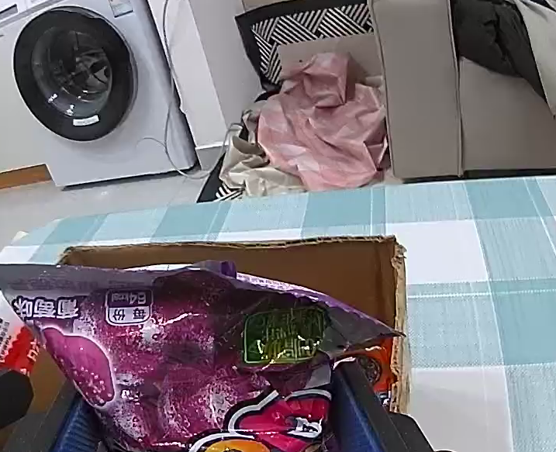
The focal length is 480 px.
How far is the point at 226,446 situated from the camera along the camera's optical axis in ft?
0.337

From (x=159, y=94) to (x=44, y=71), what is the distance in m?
0.552

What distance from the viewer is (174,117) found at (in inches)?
67.86

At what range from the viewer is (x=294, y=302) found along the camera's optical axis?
112 mm

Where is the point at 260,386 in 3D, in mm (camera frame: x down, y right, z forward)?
(39, -4, 111)

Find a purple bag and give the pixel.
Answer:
(195, 370)

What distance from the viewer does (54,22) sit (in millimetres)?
1522

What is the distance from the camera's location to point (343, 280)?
257 mm

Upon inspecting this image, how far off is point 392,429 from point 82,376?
0.223ft

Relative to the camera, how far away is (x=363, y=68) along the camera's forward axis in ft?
7.345

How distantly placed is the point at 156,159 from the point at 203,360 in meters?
1.811

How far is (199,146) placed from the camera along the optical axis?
1.803 meters

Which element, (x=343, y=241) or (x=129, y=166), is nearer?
(x=343, y=241)

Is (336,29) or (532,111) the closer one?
(532,111)

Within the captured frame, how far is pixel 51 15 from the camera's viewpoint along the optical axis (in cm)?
150.2

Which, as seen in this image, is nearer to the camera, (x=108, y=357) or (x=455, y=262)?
(x=108, y=357)

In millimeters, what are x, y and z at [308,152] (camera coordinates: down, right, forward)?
(-240, 101, 1548)

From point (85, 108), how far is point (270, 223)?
155.2cm
